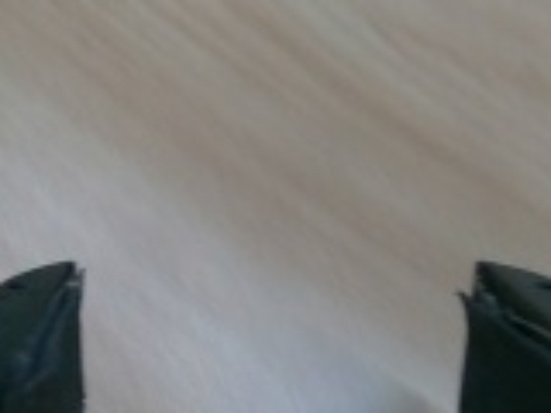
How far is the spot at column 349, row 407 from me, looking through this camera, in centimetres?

The z-distance from the camera to the spot at column 349, row 407 is 12.8 centimetres.

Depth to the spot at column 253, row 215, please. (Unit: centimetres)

The camera sees the spot at column 253, row 215 at a depth of 14.8 centimetres.

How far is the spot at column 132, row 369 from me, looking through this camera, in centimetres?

From the lens, the spot at column 132, row 369 is about 13.1 centimetres away.

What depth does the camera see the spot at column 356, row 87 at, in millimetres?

The spot at column 356, row 87 sits 165 millimetres from the camera.

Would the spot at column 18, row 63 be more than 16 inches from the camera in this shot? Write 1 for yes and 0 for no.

0

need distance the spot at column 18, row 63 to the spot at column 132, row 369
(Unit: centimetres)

Between the spot at column 18, row 63 and the spot at column 132, row 369, the distance is 7.9 centimetres.

